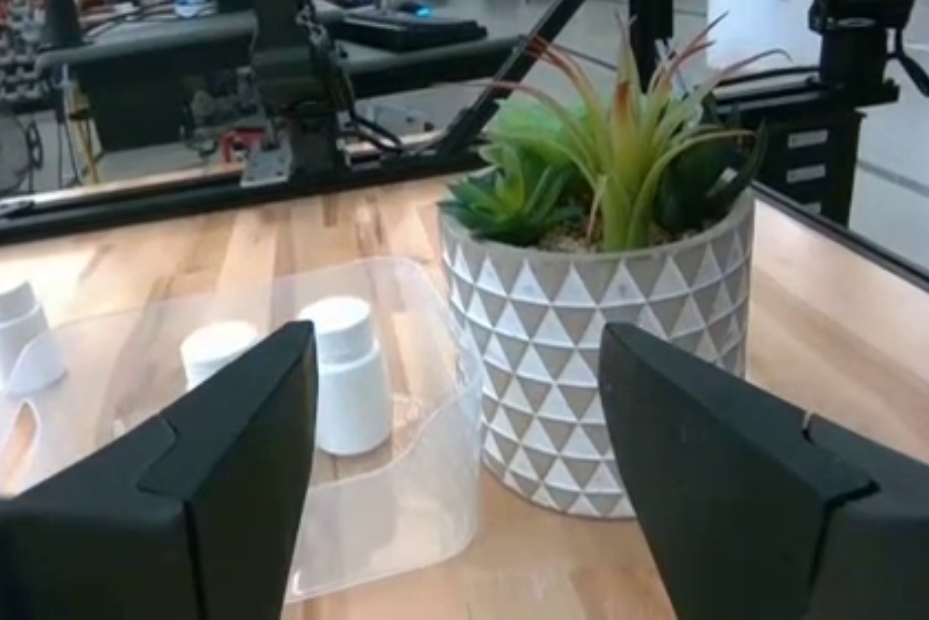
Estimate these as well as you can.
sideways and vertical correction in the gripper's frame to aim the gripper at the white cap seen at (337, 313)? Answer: left: 4.0 cm, down: 10.7 cm
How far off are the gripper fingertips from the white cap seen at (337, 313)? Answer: 25.2 cm
